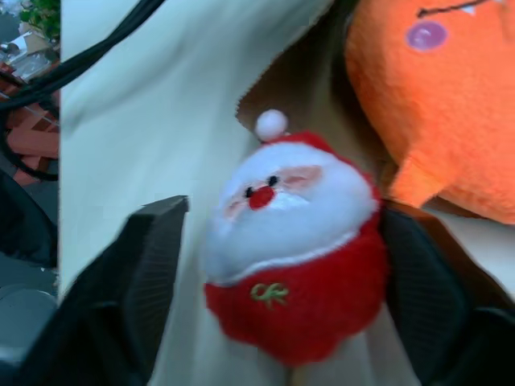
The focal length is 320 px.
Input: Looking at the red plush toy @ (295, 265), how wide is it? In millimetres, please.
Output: approx. 53 mm
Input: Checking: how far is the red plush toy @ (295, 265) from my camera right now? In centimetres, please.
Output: approx. 8.1 cm
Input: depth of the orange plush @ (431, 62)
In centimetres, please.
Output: approx. 8.7 cm
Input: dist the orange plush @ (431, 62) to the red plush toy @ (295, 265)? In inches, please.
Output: approx. 2.7 in
